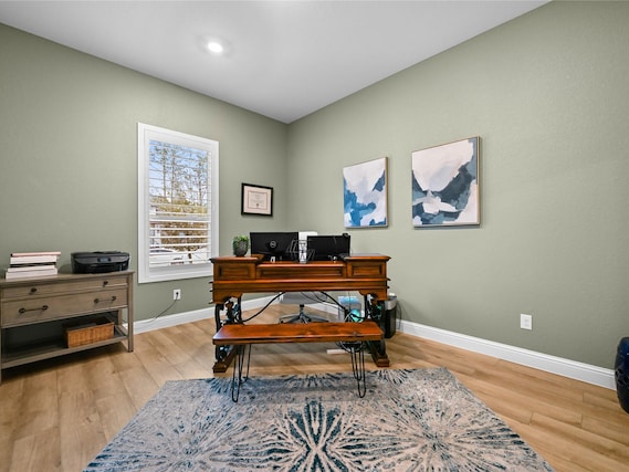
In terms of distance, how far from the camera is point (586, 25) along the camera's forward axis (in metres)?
1.93

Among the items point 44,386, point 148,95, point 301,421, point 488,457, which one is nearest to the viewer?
point 488,457

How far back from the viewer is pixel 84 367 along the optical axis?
239 cm

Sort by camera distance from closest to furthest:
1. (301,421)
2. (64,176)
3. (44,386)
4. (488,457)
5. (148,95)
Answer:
1. (488,457)
2. (301,421)
3. (44,386)
4. (64,176)
5. (148,95)

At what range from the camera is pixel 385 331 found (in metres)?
2.86

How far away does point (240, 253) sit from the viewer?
2456 millimetres

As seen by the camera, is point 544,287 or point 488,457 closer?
point 488,457

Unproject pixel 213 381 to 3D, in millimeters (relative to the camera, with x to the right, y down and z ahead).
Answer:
(-767, 1125, 2107)

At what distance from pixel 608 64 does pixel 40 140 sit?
478 centimetres

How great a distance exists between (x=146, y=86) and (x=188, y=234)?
5.88ft

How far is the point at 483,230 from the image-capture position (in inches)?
96.5

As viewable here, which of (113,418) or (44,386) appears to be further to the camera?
(44,386)

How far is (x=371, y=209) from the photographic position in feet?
10.9

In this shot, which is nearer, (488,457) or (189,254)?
(488,457)

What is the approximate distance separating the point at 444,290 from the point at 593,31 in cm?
236

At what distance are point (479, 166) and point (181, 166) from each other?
3.38m

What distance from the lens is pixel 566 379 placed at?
1979 millimetres

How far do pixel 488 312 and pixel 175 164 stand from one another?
151 inches

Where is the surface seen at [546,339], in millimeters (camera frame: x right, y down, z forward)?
(1910, 852, 2112)

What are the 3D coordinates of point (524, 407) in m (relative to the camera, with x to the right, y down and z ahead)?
(1.37, 1.12, 1.69)

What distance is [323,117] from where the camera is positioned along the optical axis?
3991mm

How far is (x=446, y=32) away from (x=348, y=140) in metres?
1.53

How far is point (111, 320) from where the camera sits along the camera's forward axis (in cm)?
294
